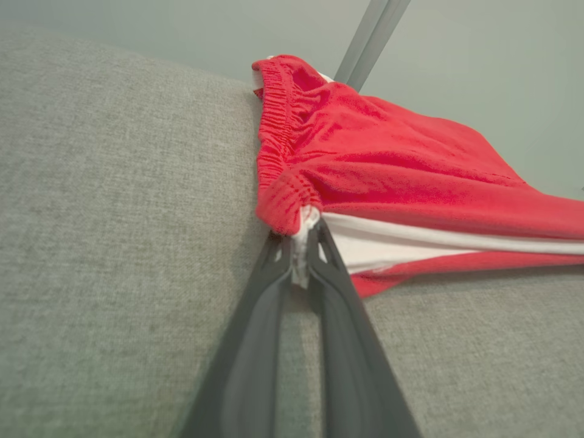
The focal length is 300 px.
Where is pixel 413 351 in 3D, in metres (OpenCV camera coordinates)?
(0.046, 0.050, 0.113)

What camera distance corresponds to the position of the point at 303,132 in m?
0.17

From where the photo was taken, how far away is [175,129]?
151 mm

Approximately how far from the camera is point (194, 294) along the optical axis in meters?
0.10

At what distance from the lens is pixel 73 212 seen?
0.10 metres

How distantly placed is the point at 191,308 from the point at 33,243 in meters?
0.05

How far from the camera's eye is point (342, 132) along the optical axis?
18.1cm

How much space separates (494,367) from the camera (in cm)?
12.2

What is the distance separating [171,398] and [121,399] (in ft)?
0.04

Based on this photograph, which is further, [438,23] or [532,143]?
[532,143]

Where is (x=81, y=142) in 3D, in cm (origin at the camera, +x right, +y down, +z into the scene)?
(-9.0, -3.3, 12.3)

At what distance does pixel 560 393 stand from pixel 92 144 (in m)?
0.23

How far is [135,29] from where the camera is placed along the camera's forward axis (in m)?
0.44

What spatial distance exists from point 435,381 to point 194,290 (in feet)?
0.30

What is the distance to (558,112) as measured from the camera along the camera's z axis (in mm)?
706

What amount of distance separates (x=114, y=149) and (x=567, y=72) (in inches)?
35.66

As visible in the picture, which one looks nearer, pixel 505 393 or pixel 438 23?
pixel 505 393

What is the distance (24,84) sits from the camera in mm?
134

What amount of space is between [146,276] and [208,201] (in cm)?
4.2

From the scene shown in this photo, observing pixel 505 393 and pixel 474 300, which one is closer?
pixel 505 393

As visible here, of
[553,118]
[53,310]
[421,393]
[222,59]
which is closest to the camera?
[53,310]

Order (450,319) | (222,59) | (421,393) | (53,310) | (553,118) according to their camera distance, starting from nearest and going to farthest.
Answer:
1. (53,310)
2. (421,393)
3. (450,319)
4. (222,59)
5. (553,118)

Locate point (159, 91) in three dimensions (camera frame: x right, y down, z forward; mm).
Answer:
(-78, -75, 170)
